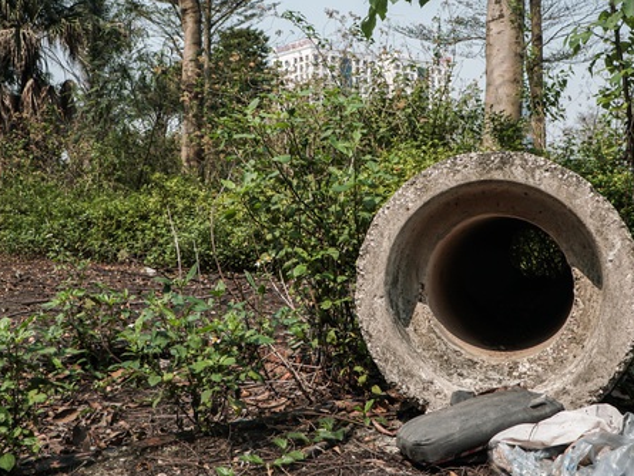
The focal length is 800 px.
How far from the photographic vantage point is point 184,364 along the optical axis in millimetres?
3487

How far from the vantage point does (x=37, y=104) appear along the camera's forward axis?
17.7 meters

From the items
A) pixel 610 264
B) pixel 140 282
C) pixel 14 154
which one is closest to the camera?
pixel 610 264

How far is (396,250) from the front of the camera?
12.5 feet

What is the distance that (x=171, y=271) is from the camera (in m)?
8.55

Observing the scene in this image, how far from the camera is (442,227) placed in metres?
4.01

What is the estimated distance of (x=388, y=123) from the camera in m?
7.67

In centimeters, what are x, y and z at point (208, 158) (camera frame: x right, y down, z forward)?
(-154, -112, 1136)

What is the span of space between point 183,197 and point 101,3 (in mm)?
13146

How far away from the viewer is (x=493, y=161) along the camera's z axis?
3594 millimetres

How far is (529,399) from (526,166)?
3.35ft

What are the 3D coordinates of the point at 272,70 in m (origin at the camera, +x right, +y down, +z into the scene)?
(-0.59, -2.23, 10.64)

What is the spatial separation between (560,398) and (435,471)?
26.4 inches

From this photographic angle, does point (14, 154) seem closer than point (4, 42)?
Yes

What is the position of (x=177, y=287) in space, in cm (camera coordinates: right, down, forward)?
(-69, 24, 396)

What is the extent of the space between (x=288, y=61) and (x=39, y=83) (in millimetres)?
10252

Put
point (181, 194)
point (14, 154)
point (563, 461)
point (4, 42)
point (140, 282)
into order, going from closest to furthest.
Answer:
point (563, 461), point (140, 282), point (181, 194), point (14, 154), point (4, 42)

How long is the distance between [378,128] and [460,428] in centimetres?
426

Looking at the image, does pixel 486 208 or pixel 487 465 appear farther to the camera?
pixel 486 208

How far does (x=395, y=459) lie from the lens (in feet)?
10.9

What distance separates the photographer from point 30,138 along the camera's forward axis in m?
13.5

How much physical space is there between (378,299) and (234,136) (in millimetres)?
1050

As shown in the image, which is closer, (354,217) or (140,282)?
(354,217)
